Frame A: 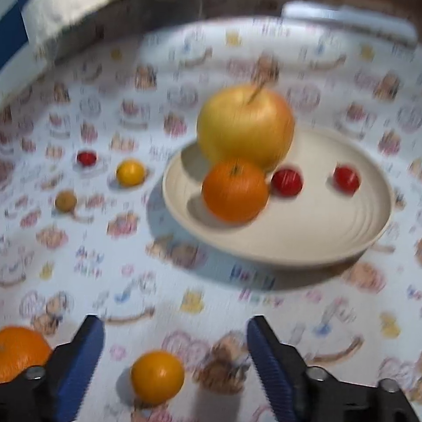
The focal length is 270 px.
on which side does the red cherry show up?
right

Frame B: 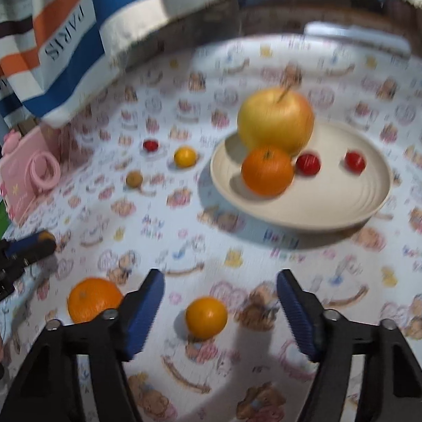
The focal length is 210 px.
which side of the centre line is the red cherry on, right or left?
right

